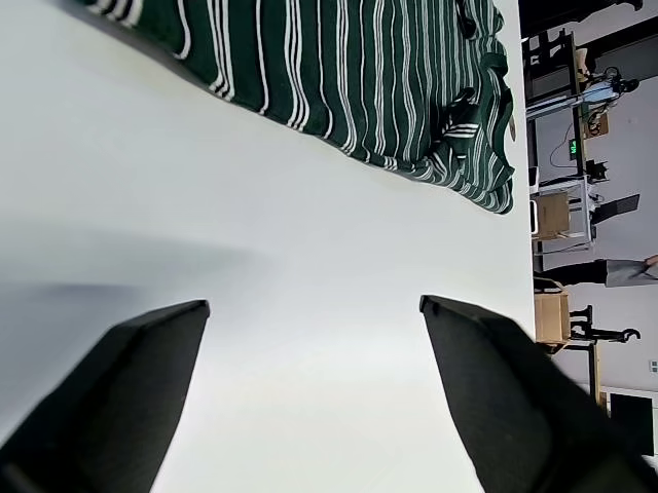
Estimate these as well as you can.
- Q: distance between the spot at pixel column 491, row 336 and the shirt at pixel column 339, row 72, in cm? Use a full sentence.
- The vector from the spot at pixel column 491, row 336 to the shirt at pixel column 339, row 72 has a length of 16.5 centimetres.
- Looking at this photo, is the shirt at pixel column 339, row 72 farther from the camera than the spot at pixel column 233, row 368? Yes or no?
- yes
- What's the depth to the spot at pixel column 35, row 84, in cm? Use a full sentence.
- The range from the camera to the spot at pixel column 35, row 84 is 9.0 centimetres.
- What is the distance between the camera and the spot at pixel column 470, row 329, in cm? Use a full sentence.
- The distance from the camera to the spot at pixel column 470, row 329 is 7.3 centimetres.
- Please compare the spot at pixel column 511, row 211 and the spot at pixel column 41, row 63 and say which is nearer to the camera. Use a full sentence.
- Of the spot at pixel column 511, row 211 and the spot at pixel column 41, row 63, the camera is closer to the spot at pixel column 41, row 63.
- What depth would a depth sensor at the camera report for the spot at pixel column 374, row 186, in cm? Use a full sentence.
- From where the picture was taken, the spot at pixel column 374, row 186 is about 21.1 centimetres away.
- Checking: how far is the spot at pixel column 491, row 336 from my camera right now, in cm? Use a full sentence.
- The spot at pixel column 491, row 336 appears at a camera distance of 6.6 centimetres.
